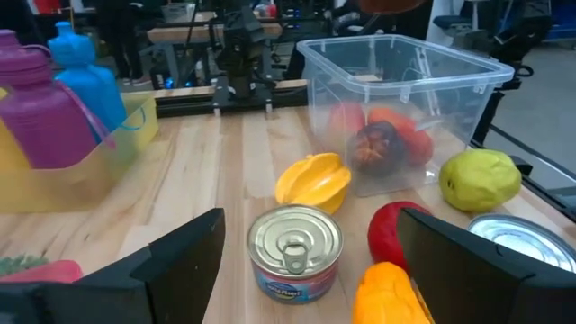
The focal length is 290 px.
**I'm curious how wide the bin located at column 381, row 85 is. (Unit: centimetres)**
25.4 cm

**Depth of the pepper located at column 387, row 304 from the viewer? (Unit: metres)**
0.199 m

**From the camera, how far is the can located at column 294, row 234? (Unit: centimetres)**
26.3 cm

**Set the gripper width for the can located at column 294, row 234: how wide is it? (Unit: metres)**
0.075 m

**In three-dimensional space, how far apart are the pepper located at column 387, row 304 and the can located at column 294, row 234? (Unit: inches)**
3.8 in

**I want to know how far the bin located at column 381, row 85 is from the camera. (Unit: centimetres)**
28.2 cm

